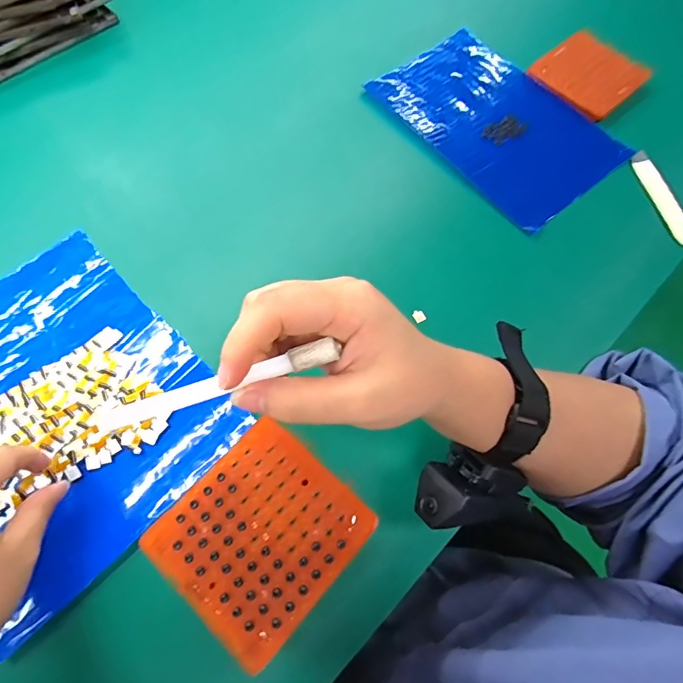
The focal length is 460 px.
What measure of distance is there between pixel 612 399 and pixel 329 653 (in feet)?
0.771

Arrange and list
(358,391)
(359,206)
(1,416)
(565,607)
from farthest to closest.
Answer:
(359,206) → (1,416) → (565,607) → (358,391)

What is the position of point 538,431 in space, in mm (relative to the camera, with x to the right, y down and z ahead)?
(111, 51, 258)

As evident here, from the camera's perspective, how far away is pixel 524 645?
23.8cm

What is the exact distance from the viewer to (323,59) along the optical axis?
48.7cm

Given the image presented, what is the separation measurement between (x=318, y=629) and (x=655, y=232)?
0.412 m

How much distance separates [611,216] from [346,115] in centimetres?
26.4

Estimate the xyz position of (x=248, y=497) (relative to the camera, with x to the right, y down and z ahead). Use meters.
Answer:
(-0.048, 0.080, 0.237)

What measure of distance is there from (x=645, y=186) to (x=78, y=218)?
1.630ft

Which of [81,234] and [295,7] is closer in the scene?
[81,234]

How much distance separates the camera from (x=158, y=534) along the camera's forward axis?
227 mm

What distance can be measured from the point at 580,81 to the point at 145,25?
0.441 meters

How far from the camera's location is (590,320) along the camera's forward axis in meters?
0.370

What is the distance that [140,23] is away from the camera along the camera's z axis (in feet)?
1.568

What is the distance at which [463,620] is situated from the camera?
0.969 ft

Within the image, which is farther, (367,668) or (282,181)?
(282,181)

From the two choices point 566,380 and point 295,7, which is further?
point 295,7

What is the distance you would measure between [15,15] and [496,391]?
1.728 ft

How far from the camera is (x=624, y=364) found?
33.0 cm

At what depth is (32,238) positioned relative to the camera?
1.226ft

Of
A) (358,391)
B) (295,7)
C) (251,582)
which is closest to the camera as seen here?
(358,391)

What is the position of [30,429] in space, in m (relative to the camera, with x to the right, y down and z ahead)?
(-0.212, 0.060, 0.314)

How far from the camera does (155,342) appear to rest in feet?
1.131
